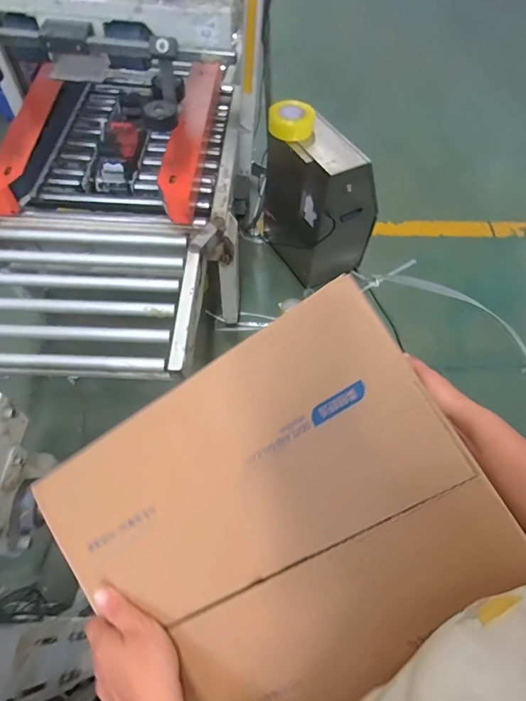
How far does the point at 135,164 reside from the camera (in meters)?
1.220

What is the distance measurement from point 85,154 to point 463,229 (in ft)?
5.317

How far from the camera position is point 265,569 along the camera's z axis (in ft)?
1.107

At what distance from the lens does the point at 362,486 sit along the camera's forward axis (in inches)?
12.37

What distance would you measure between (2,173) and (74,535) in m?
1.041

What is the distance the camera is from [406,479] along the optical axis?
30.2cm

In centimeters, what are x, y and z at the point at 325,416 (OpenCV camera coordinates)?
(4.9, 5.1, 31.7)

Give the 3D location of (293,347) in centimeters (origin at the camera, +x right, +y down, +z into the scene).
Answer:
(2.5, -0.3, 33.3)

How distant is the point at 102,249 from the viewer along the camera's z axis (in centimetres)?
110.8

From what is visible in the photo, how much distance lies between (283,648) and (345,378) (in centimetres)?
23.2

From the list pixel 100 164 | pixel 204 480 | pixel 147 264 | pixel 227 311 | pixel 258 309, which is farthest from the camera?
pixel 258 309

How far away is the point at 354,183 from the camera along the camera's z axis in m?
1.299

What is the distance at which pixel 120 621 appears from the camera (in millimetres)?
358

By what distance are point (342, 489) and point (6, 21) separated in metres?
1.096

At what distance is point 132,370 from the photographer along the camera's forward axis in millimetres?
900

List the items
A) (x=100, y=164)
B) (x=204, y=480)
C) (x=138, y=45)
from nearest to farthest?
(x=204, y=480) < (x=138, y=45) < (x=100, y=164)

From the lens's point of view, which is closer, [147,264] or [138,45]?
[138,45]

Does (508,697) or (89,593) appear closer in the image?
(508,697)

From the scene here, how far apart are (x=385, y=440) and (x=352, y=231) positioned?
1426mm

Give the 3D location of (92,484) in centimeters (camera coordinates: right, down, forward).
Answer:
(-15.7, 12.4, 37.5)

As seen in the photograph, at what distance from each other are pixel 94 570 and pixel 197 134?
1183 mm

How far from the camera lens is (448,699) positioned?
0.214 metres

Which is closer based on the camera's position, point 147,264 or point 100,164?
point 147,264
